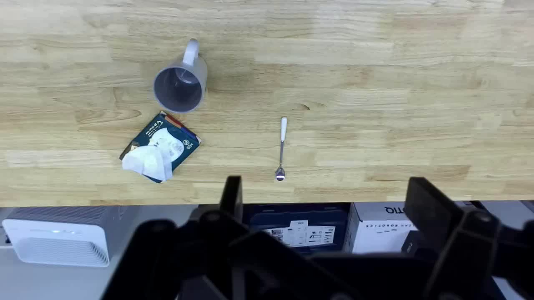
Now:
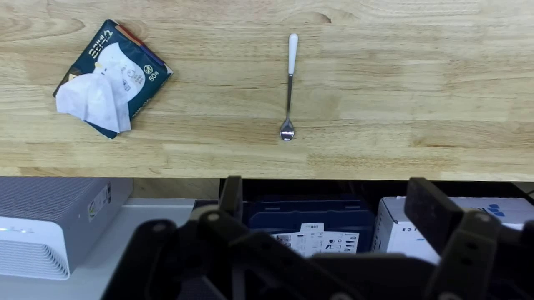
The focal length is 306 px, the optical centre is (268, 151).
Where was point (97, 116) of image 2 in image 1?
[150, 171]
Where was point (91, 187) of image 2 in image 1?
hidden
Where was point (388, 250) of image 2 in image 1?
[355, 240]
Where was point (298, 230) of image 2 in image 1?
[288, 225]
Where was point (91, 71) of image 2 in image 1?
[147, 144]
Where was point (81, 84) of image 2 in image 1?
[140, 152]
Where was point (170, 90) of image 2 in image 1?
[199, 150]
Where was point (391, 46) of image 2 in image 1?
[350, 122]
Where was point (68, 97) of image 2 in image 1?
[130, 160]
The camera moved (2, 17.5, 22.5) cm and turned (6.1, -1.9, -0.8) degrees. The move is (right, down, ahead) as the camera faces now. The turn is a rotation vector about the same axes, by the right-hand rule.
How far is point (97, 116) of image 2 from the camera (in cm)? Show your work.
Same point in image 1: (150, 171)
Lens distortion: small
Without the rotation = (150, 171) rotated by (-6.1, 1.9, 0.8) degrees = (160, 202)
Shift in y = 202 - 116 = 86 px
Pixels from centre = 202 - 151 = 51 px
Depth = (focal length * move down - pixels from centre * move ahead) / shift = (306 * 17.5 - 51 * 22.5) / 86 = (5355 - 1147.5) / 86 = 4207.5 / 86 = 48.9 cm
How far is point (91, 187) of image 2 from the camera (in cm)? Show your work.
Same point in image 1: hidden, so can't triangulate
Depth ~ 104.2 cm
